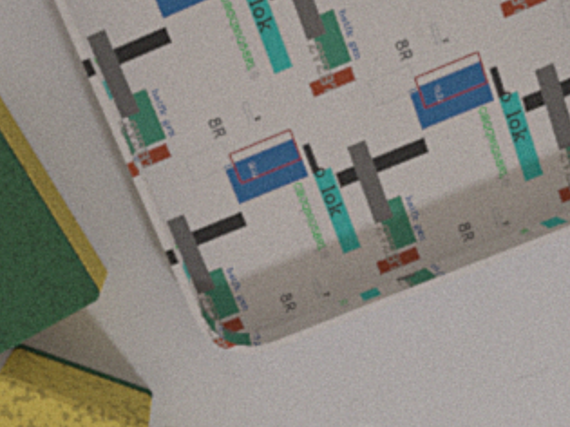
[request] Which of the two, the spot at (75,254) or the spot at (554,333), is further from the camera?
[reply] The spot at (554,333).
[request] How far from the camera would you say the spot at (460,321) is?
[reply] 15.5in.
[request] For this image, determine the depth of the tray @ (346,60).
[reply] 14.3in.
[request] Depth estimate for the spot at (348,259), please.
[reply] 15.0in.
